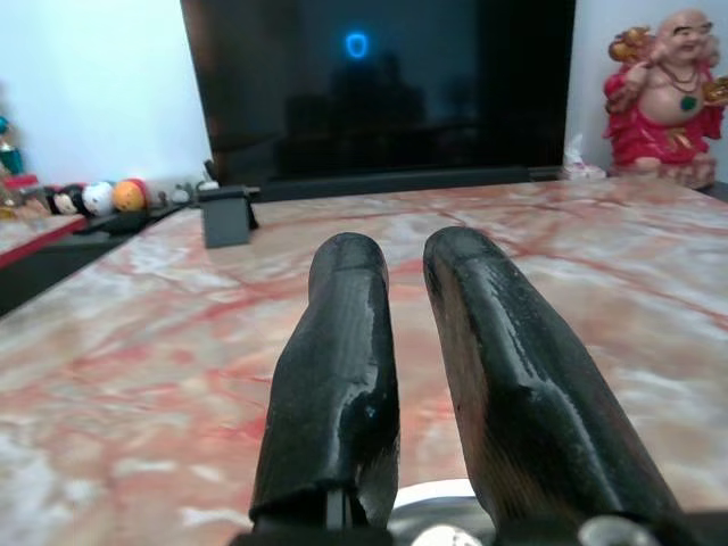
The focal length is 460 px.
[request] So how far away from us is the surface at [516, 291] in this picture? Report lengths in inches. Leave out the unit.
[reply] 2.8
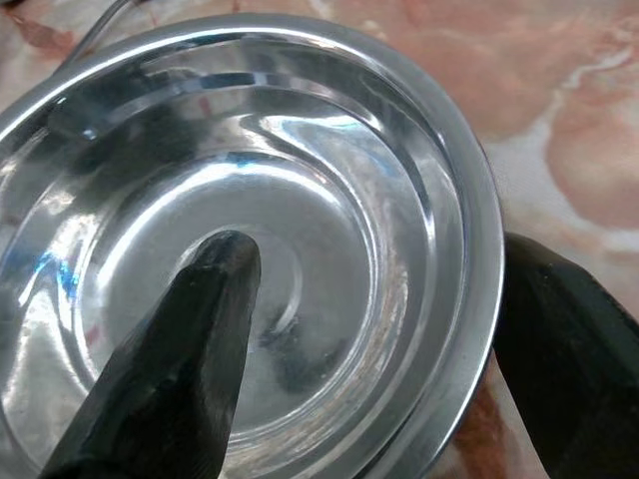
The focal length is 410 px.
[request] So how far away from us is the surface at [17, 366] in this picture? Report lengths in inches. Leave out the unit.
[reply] 5.0
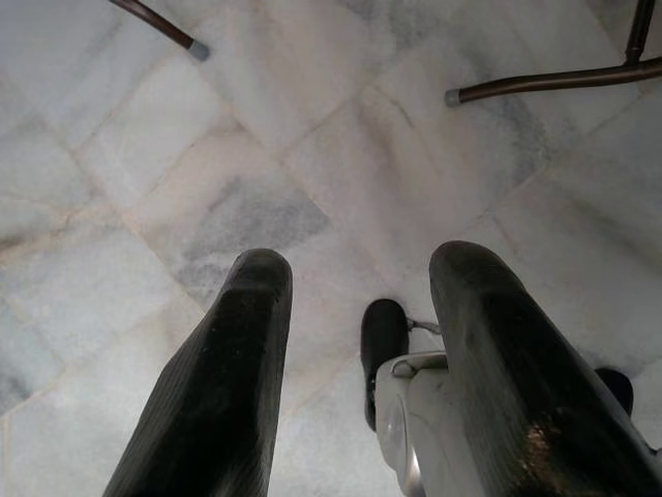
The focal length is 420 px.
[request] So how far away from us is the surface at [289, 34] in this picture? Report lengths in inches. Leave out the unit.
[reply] 27.4
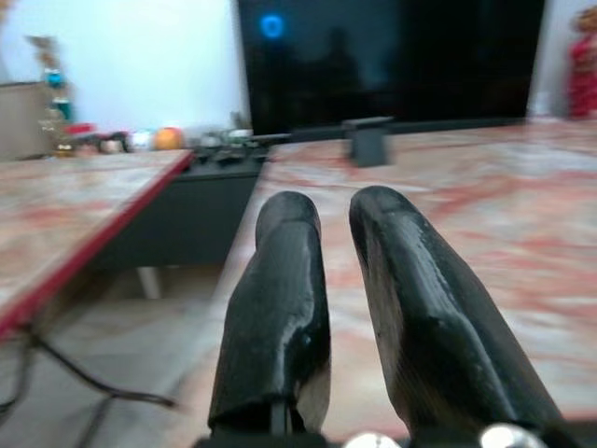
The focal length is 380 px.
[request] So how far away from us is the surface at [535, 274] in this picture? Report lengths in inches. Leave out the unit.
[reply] 12.5
